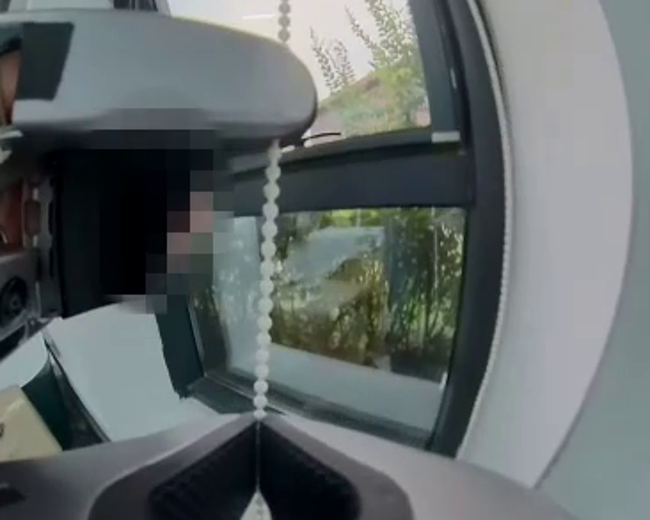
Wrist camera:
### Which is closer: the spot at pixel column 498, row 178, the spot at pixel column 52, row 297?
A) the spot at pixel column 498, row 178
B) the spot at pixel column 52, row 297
B

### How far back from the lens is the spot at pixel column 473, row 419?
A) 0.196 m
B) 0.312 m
B

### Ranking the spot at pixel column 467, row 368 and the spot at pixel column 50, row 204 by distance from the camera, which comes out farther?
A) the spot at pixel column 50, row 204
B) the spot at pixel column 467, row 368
B

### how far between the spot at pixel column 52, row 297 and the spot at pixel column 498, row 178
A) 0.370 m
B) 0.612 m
A

